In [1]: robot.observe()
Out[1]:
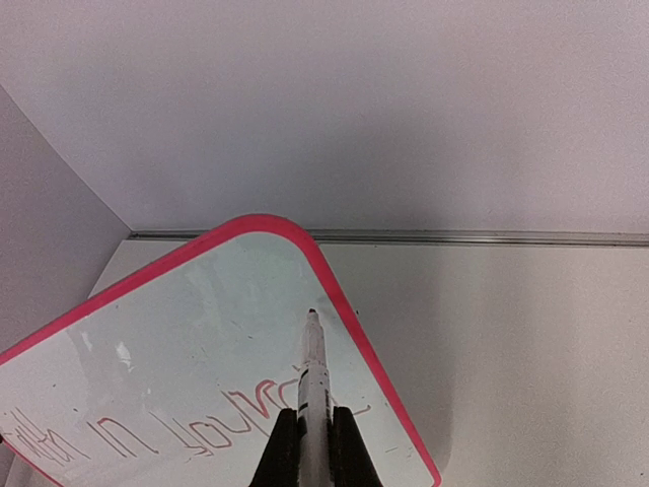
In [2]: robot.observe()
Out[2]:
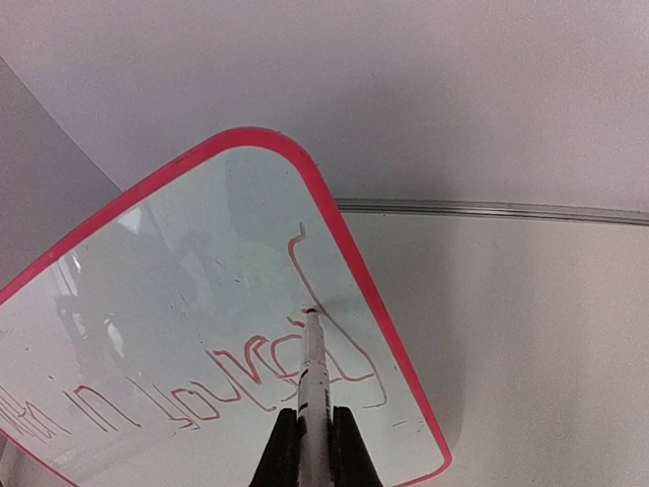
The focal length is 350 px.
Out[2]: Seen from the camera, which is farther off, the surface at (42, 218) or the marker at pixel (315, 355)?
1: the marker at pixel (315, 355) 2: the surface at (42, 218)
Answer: 2
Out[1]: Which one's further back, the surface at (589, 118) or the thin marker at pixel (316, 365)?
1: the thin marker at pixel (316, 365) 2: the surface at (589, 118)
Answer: 2
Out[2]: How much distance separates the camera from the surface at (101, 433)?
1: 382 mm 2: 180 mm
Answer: 2
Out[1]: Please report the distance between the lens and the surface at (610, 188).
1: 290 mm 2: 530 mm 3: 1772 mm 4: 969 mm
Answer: 1
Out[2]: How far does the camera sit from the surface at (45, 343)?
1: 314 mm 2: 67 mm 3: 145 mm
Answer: 3
